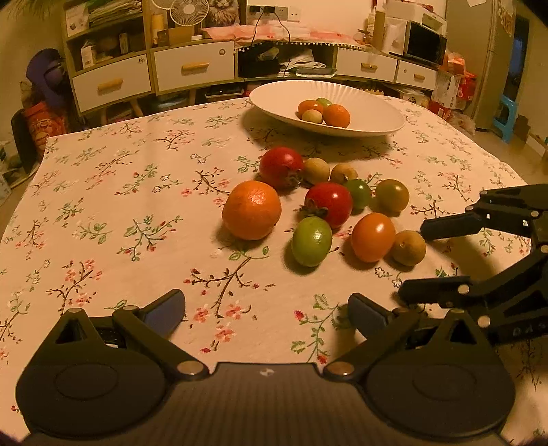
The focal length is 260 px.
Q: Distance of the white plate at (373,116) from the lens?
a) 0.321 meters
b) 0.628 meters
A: a
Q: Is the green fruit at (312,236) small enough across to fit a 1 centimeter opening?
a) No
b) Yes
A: a
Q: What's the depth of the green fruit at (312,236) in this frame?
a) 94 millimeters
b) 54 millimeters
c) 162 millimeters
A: c
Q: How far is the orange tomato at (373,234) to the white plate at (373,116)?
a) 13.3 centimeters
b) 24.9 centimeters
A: b
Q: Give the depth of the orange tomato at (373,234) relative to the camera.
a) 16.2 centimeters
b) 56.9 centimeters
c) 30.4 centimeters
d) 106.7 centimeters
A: a
